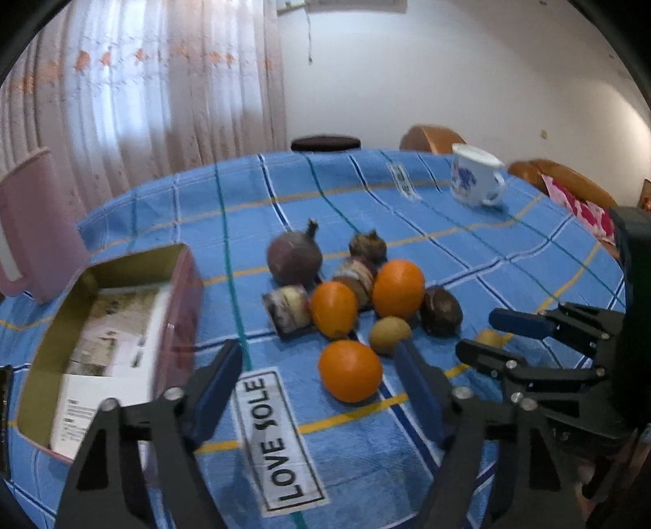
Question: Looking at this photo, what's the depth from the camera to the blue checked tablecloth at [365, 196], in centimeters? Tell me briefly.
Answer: 37.5 cm.

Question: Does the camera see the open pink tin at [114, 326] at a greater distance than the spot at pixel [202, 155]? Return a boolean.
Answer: false

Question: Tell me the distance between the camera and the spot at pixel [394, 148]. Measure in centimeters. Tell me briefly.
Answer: Close to 218.1 cm.

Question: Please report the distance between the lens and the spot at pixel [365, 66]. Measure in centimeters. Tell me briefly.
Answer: Maybe 168.9 cm.

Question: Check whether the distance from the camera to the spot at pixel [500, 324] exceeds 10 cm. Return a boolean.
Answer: true

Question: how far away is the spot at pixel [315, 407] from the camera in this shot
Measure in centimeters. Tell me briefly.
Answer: Roughly 13.6 cm.

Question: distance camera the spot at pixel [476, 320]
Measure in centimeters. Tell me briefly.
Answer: It's 18.1 cm away.

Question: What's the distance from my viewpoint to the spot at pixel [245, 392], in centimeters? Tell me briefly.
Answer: It's about 14.3 cm away.

